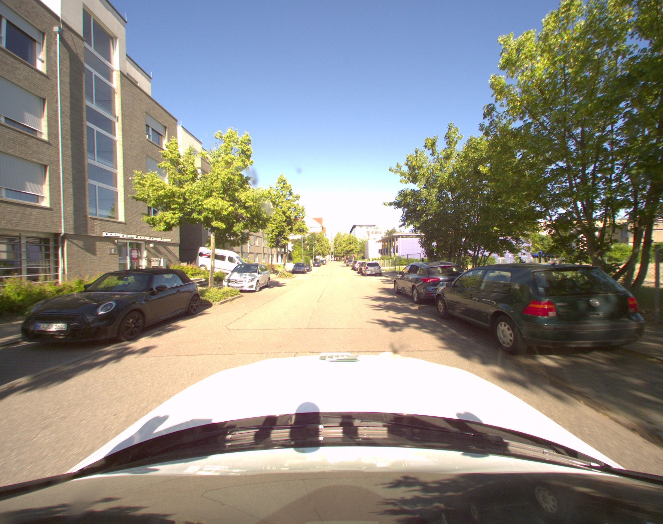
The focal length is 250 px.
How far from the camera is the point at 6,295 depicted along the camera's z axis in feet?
21.9

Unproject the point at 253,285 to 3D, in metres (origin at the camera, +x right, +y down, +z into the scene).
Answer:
(-4.41, 1.30, 13.28)

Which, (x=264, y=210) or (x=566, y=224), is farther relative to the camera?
(x=264, y=210)

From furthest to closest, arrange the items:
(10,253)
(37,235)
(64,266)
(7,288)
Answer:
(64,266), (37,235), (10,253), (7,288)

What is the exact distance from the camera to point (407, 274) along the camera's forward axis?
33.2 ft

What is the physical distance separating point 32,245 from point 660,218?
2228cm

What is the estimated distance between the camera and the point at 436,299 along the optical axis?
6.95 m

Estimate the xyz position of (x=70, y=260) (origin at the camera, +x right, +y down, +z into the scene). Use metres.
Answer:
(-12.56, 0.00, 11.73)

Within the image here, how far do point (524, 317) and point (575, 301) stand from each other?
667 mm

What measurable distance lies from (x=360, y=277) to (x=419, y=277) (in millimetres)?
15424

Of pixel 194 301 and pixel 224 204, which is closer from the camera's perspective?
pixel 194 301

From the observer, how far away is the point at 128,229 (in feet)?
49.3

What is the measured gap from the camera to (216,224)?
363 inches

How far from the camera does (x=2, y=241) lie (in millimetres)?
9910

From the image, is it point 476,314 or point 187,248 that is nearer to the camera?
point 476,314

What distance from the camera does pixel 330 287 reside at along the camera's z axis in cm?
1508

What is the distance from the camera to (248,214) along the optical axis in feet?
33.4

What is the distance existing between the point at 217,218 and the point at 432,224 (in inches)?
476

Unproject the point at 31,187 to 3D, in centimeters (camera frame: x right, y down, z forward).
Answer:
(-1275, -301, 1038)

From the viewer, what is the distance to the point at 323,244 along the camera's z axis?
238ft

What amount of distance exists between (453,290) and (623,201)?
7.16 metres

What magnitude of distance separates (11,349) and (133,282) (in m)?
2.58

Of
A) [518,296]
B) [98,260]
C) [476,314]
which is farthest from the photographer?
[98,260]
